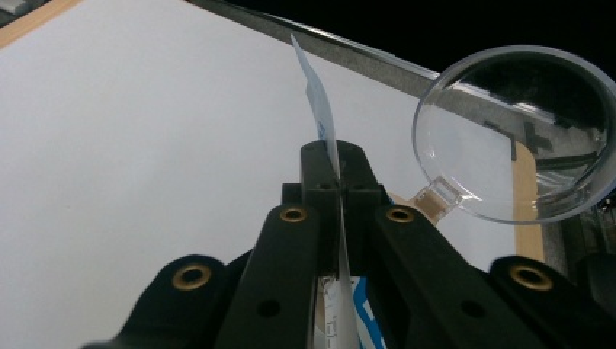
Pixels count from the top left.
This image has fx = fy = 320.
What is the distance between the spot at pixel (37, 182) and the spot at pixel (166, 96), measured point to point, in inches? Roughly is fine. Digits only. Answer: 5
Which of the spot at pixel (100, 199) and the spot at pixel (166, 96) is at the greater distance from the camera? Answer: spot at pixel (166, 96)
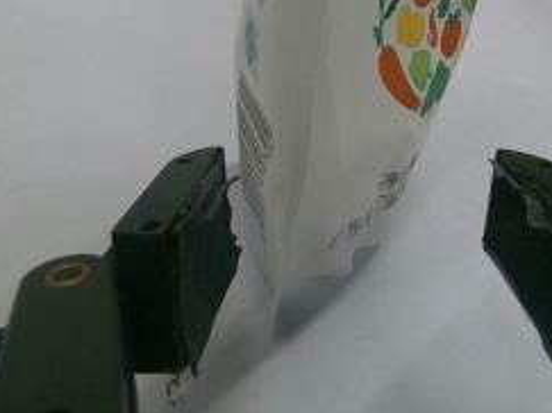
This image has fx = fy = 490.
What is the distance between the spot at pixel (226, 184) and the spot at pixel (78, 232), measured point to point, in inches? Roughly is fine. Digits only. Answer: 2
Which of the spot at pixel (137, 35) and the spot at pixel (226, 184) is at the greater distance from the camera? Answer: spot at pixel (137, 35)
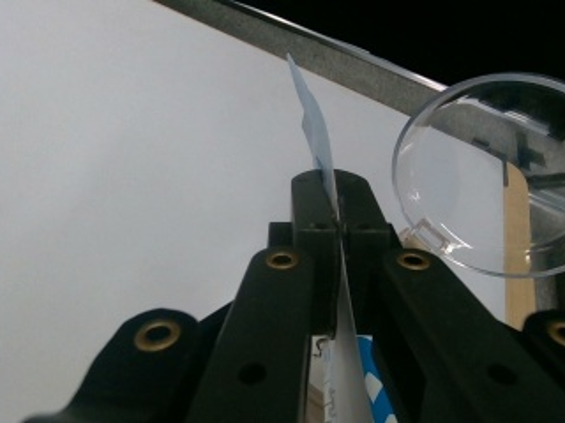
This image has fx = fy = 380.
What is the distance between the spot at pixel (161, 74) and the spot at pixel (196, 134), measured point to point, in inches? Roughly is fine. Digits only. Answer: 3
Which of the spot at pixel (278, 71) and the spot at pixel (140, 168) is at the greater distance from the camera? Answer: spot at pixel (278, 71)
